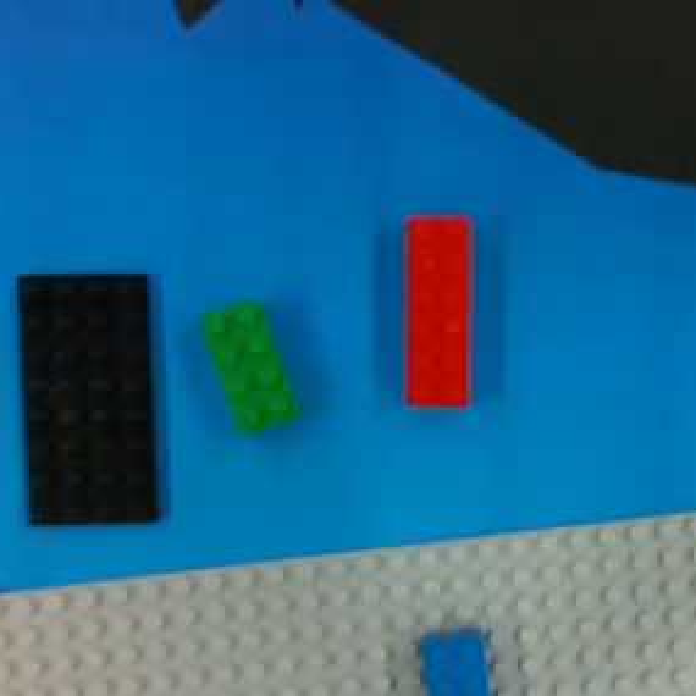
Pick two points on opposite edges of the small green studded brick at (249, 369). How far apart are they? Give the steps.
True size ≈ 3.2 cm
Edges: (226, 307), (271, 426)
Size in the image = sqrt((271 - 226)^2 + (426 - 307)^2) = 127 px
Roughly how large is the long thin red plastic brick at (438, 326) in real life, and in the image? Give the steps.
True size ≈ 4.8 cm
Edges: (438, 218), (438, 406)
Size in the image = 406 - 218 = 188 px
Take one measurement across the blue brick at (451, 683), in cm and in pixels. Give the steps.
True size ≈ 1.6 cm
Edges: (427, 686), (488, 680)
Size in the image = sqrt((488 - 427)^2 + (686 - 680)^2) = 61 px
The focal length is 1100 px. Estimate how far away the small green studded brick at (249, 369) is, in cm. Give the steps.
Depth = focal length * true size / size in the image = 1100 * 3.2 / 127 = 27.7 cm
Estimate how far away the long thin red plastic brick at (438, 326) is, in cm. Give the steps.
Depth = focal length * true size / size in the image = 1100 * 4.8 / 188 = 28.1 cm
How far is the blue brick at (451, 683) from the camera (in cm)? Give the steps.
Depth = focal length * true size / size in the image = 1100 * 1.6 / 61 = 28.9 cm
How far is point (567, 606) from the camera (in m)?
0.292
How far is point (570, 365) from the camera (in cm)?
29.0
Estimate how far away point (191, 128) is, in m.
0.283
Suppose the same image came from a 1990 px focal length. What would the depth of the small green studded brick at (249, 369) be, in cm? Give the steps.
Depth = focal length * true size / size in the image = 1990 * 3.2 / 127 = 50.1 cm
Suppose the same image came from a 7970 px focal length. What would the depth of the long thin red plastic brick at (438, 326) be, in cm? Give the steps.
Depth = focal length * true size / size in the image = 7970 * 4.8 / 188 = 203.5 cm
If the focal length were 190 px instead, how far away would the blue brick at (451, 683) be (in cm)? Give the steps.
Depth = focal length * true size / size in the image = 190 * 1.6 / 61 = 5.0 cm
